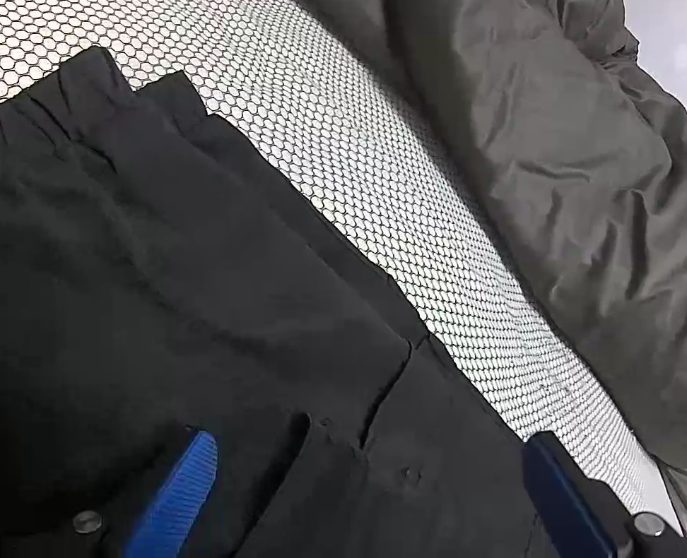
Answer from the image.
> How far from the point at (464, 85) is the point at (483, 10)?
A) 10 centimeters B) 5 centimeters
A
> Which one is farther, camera-wise: the point at (464, 85) or the point at (44, 244)?
A) the point at (464, 85) B) the point at (44, 244)
A
> Measure how far the point at (73, 192) and the point at (44, 244) are from each other.
A) 10 centimeters B) 2 centimeters C) 3 centimeters D) 6 centimeters
C
> How far does the camera sit from the point at (442, 5)?
A) 128 centimeters B) 74 centimeters C) 43 centimeters
C
> How much distance separates the camera from the point at (483, 10)?
A) 76 centimeters B) 44 centimeters C) 25 centimeters
B
> Is the point at (455, 4) less than 33 centimeters out from the lens?
A) No B) Yes
A
